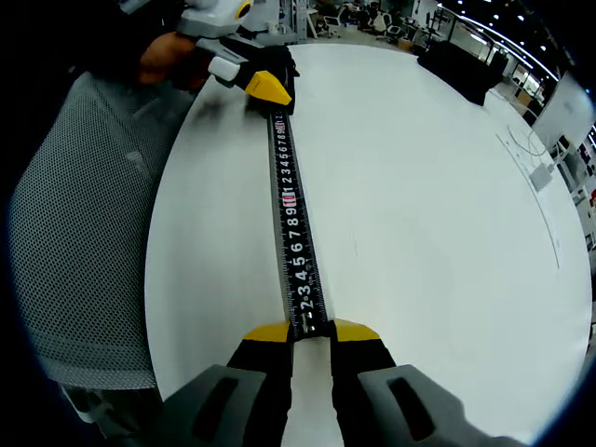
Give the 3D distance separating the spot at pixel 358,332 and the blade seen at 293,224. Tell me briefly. Around 8.8cm.
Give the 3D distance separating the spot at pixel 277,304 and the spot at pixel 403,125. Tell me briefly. Around 25.2cm.
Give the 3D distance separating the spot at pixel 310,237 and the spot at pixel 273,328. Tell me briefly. Around 7.1cm.
